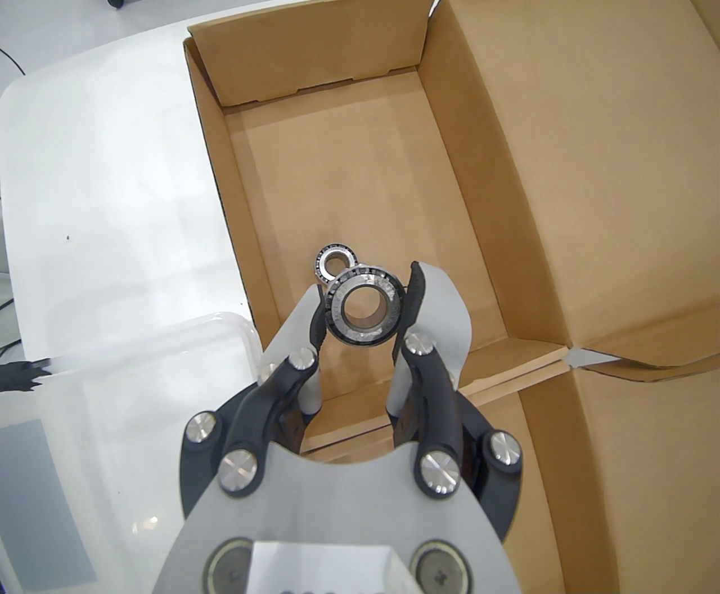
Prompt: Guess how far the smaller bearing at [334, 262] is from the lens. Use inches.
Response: 9.5

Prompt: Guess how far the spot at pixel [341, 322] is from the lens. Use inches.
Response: 4.7

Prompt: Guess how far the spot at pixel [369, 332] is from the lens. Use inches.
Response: 4.7

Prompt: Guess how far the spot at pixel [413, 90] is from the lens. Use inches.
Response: 10.4

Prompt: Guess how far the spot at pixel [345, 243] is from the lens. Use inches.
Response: 9.6

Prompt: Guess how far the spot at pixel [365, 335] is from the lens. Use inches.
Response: 4.7

